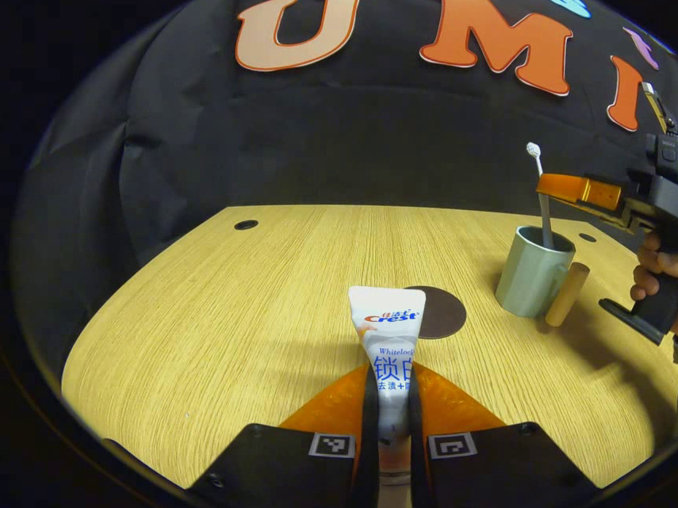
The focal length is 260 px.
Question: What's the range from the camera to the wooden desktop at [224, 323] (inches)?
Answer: Around 12.2 in.

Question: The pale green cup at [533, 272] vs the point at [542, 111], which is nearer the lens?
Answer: The pale green cup at [533, 272], it seems.

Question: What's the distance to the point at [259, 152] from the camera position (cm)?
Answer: 67.7 cm.

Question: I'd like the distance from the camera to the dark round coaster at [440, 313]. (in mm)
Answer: Somewhere near 302 mm.

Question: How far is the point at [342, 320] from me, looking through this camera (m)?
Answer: Maybe 0.310 m.

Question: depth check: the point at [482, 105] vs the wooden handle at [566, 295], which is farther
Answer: The point at [482, 105].

